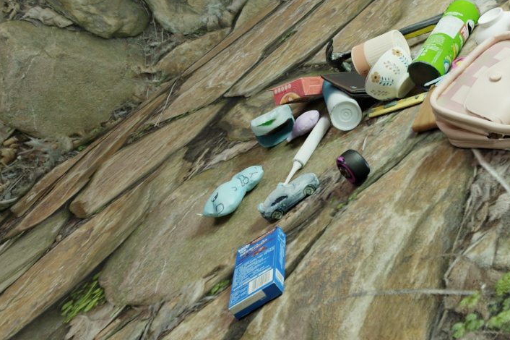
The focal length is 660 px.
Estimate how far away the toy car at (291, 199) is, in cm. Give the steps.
Edge pixels: (261, 215), (315, 174)
Actual size ≈ 12.3 cm
Size in pixels = √((315 - 261)² + (215 - 174)²) = 68 px
Distance from the camera = focal length × actual size / size in pixels = 660 × 12.3 / 68 = 119.4 cm
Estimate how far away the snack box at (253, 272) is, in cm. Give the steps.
Edge pixels: (278, 226), (236, 318)
Actual size ≈ 15.8 cm
Size in pixels = √((278 - 236)² + (318 - 226)²) = 101 px
Distance from the camera = focal length × actual size / size in pixels = 660 × 15.8 / 101 = 103.2 cm
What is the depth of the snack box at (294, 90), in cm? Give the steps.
Edge pixels: (273, 95), (324, 80)
Actual size ≈ 12.5 cm
Size in pixels = √((324 - 273)² + (95 - 80)²) = 53 px
Distance from the camera = focal length × actual size / size in pixels = 660 × 12.5 / 53 = 155.7 cm
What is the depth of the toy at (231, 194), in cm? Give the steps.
Edge pixels: (256, 165), (211, 217)
Actual size ≈ 14.0 cm
Size in pixels = √((256 - 211)² + (217 - 165)²) = 69 px
Distance from the camera = focal length × actual size / size in pixels = 660 × 14.0 / 69 = 133.9 cm
